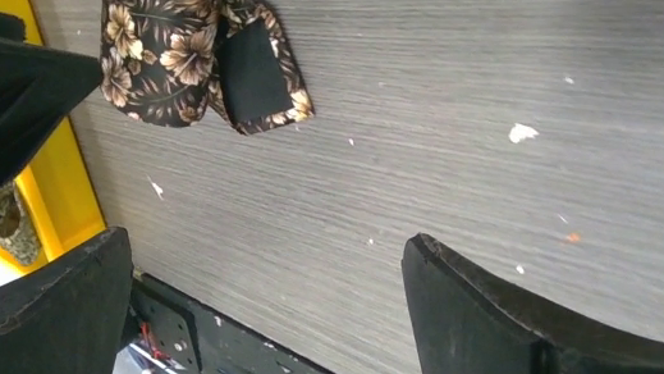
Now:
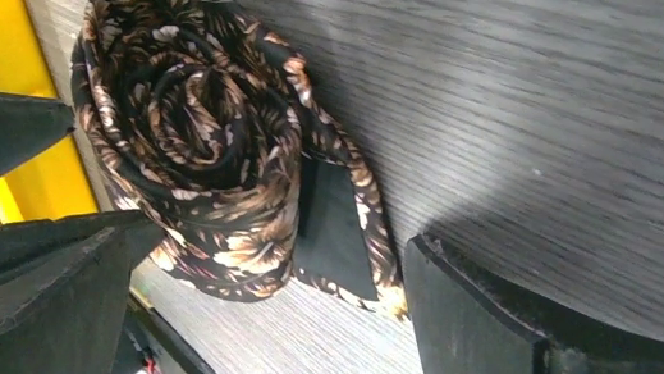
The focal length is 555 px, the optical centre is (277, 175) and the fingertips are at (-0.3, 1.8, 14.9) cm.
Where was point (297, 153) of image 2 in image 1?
[222, 1]
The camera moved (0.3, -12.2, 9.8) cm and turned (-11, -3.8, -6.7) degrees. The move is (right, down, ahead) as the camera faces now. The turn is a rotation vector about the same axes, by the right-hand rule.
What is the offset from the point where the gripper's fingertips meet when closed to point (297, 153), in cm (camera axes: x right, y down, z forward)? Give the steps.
In image 1: (222, 1)
Lens distortion: small
Without the rotation = (222, 1) rotated by (11, 3.8, 6.7) degrees = (285, -128)
Parallax in y = -128 - 153 = -281 px
Pixels from centre = -128 - 175 = -303 px
Depth = (focal length * move down - pixels from centre * move ahead) / parallax = (555 * (-12.2) - (-303) * 9.8) / (-281) = (-6771 - (-2969.4)) / (-281) = -3801.6 / (-281) = 13.5 cm
Right of the camera = (x - centre x) * depth / focal length = (297 - 277) * 13.5 / 555 = 0.5 cm
Down from the camera = (y - centre y) * depth / focal length = (153 - 175) * 13.5 / 555 = -0.5 cm
From the fingertips = (right, down, depth) - fingertips = (0.5, -0.5, 13.5) - (-0.3, 1.8, 14.9) = (0.8, -2.3, -1.4) cm
Between the fingers? no
